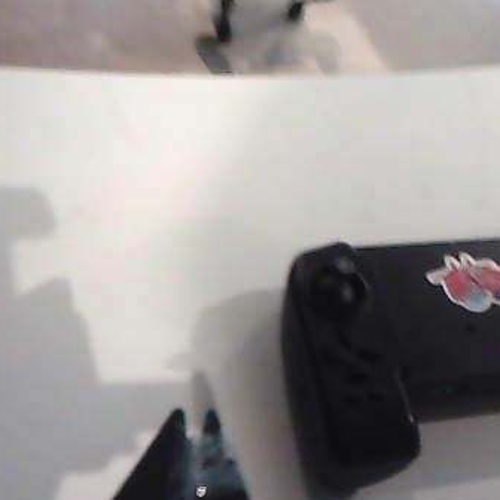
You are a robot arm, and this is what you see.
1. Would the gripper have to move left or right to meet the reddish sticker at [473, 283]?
Right!
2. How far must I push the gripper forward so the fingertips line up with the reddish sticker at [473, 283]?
It's 20.6 centimeters.
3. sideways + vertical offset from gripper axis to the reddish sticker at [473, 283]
Go 11.7 centimeters to the right and 13.8 centimeters down.
